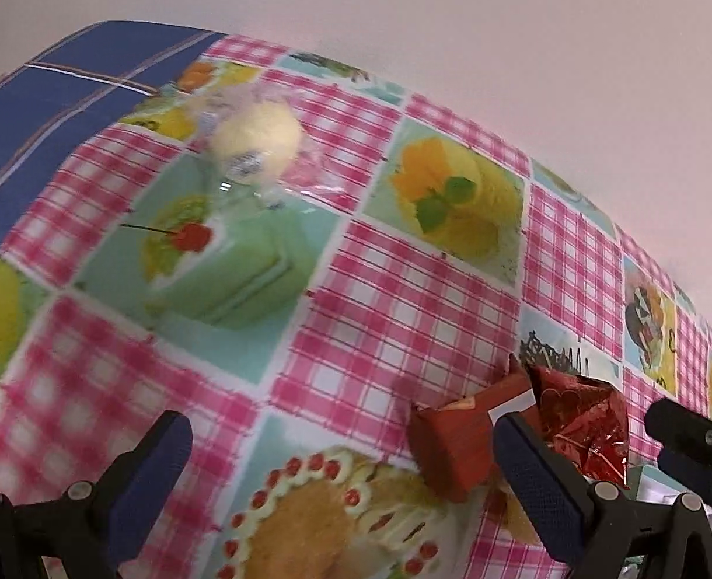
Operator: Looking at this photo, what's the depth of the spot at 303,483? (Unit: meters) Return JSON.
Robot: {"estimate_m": 0.138}
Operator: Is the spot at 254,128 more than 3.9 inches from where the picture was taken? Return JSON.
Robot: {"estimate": true}
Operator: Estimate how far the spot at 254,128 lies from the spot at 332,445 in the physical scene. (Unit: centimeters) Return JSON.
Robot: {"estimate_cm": 16.9}
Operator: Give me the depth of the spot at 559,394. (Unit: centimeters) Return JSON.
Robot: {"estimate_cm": 17.3}
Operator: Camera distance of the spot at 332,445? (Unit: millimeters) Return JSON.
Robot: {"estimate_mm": 151}
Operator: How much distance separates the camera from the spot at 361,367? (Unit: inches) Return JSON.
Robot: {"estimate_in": 6.8}
